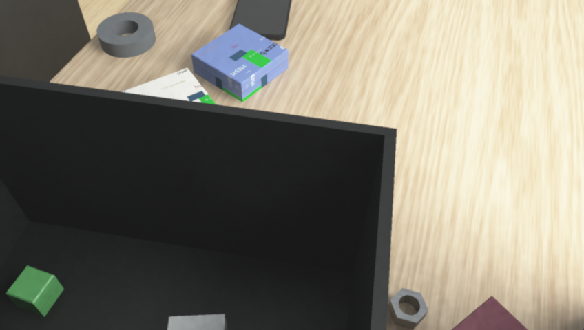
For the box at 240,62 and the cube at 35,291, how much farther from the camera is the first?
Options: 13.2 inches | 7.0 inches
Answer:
7.0 inches
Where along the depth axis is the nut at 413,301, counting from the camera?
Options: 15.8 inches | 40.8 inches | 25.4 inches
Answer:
15.8 inches
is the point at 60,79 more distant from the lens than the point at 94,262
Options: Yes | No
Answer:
Yes
